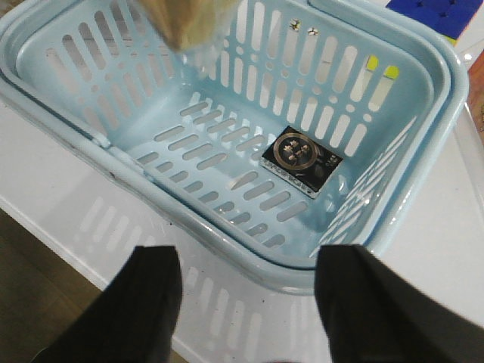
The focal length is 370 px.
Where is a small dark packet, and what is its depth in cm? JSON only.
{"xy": [295, 158], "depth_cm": 40.9}
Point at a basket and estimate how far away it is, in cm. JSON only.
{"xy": [338, 72], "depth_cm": 34.4}
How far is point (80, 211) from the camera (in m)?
0.412
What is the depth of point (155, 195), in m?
0.218
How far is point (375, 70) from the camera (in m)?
0.319
